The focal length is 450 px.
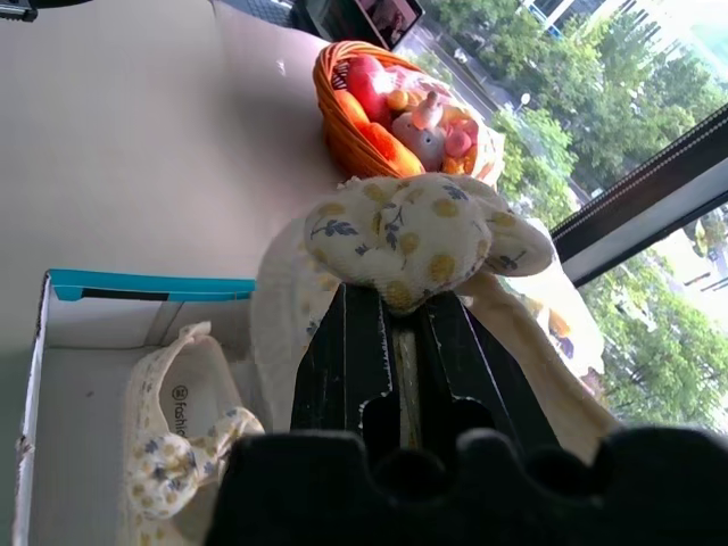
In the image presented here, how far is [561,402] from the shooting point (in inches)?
3.87

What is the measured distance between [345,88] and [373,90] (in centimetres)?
3.6

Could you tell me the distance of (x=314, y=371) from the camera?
6.9 centimetres

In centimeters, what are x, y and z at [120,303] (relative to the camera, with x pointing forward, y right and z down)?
(23.3, -12.3, 1.7)

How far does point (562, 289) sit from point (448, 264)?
0.550 m

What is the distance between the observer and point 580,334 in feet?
1.798

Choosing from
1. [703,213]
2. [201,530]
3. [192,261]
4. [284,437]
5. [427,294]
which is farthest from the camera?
[703,213]

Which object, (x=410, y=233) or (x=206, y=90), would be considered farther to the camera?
(x=206, y=90)

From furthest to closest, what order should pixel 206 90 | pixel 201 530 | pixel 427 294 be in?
pixel 206 90, pixel 201 530, pixel 427 294

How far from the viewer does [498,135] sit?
615mm

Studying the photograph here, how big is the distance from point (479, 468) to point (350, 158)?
0.476 meters

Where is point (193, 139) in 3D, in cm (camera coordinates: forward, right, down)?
(44.4, -16.2, -13.0)

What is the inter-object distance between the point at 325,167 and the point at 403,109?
0.422 feet

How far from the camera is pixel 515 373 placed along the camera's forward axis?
6.8 cm

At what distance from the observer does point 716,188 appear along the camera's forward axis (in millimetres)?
733

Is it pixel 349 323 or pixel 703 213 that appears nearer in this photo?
pixel 349 323

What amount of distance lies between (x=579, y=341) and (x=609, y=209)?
347mm

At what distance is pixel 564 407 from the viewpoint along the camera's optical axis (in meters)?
0.097

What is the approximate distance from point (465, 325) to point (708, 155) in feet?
2.685

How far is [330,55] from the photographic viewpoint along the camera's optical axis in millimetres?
536

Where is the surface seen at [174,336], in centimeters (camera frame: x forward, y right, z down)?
(28.1, -11.4, 4.1)

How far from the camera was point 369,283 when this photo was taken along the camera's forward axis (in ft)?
0.270

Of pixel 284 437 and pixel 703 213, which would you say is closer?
pixel 284 437
